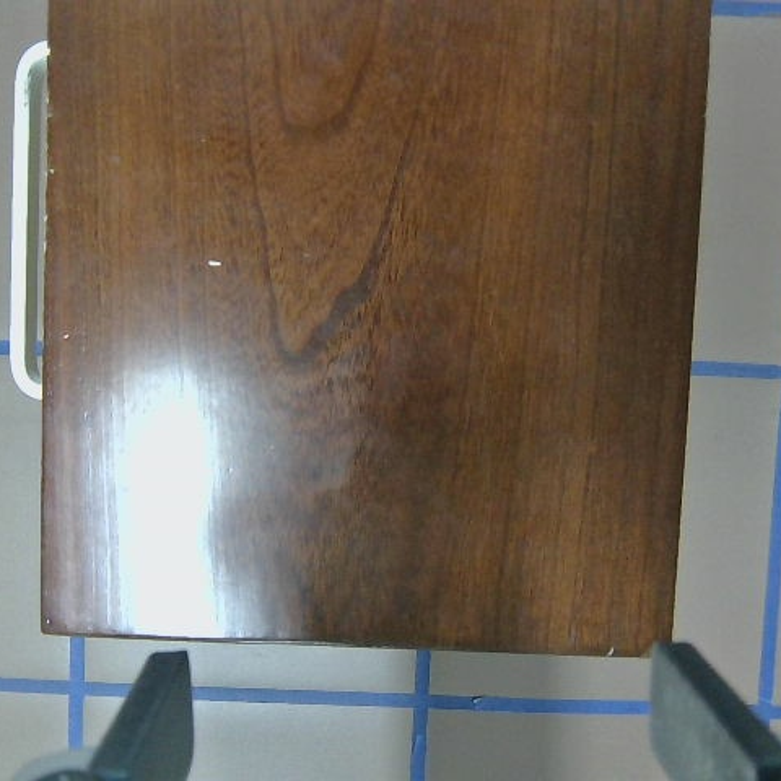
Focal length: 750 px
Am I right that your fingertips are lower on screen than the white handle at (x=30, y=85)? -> Yes.
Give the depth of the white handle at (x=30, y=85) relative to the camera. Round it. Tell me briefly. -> Approximately 14 in.
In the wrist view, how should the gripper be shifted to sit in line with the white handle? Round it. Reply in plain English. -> 7 in to the left and 7 in up to line up with the white handle.
